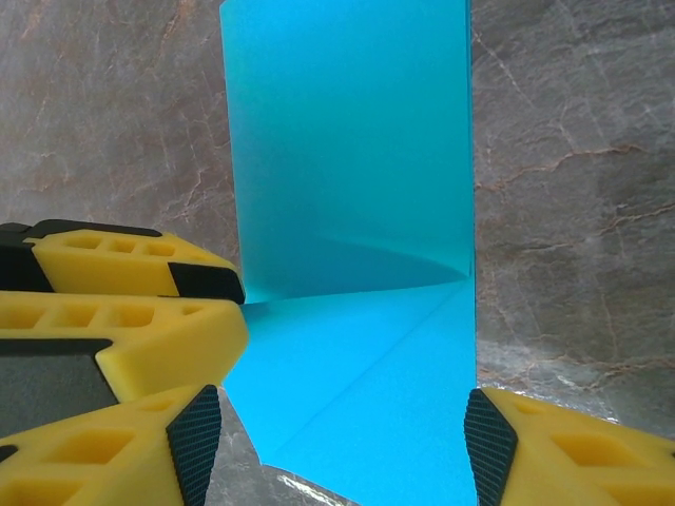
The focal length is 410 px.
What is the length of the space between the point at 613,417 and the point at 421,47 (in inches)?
4.31

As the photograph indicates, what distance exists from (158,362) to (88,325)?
0.076 ft

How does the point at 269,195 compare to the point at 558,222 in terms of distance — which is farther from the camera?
the point at 269,195

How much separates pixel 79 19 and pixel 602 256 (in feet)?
0.92

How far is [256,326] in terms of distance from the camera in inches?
6.81

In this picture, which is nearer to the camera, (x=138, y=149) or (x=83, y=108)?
(x=138, y=149)

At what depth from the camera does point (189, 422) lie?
3.08 inches

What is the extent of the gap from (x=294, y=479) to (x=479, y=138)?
0.503 ft

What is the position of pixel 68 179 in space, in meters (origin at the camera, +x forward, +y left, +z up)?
(0.265, 0.177, 0.045)

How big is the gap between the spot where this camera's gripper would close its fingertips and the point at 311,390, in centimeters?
7.0

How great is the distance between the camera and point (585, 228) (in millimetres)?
99

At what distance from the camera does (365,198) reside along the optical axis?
13.4cm

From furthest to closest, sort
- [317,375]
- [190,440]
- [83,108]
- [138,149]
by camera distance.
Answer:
[83,108]
[138,149]
[317,375]
[190,440]

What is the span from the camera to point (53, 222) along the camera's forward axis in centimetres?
14.0

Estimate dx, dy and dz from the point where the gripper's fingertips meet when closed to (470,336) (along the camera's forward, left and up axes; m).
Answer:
(0.026, -0.037, 0.010)

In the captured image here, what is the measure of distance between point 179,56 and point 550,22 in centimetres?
15.0

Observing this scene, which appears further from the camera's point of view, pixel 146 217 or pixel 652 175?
pixel 146 217

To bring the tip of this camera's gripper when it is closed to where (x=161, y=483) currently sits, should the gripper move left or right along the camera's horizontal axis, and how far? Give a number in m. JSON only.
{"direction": "left", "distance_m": 0.030}

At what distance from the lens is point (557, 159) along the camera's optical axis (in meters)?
0.10

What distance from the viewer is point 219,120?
6.72 inches

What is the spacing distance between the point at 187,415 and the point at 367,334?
0.07 meters

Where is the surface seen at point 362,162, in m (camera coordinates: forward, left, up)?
(0.133, -0.007, 0.028)

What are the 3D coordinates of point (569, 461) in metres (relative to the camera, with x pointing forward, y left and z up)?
(0.061, -0.034, -0.031)

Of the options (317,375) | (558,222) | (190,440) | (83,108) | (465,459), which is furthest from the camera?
(83,108)

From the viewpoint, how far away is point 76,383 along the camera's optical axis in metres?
0.09

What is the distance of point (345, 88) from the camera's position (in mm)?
132

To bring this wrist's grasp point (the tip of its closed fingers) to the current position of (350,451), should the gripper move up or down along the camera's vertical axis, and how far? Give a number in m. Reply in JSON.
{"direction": "down", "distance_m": 0.040}
